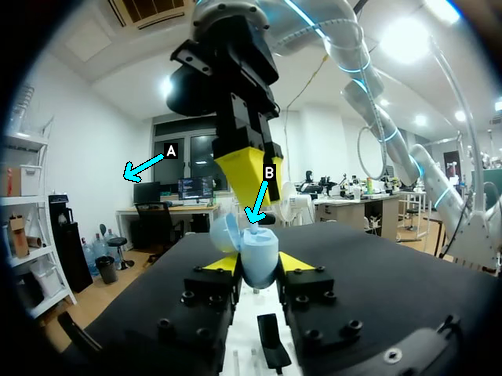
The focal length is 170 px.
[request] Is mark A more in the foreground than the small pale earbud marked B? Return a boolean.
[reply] False
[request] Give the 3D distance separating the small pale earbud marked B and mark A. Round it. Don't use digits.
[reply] Two hundred ninety-six centimetres.
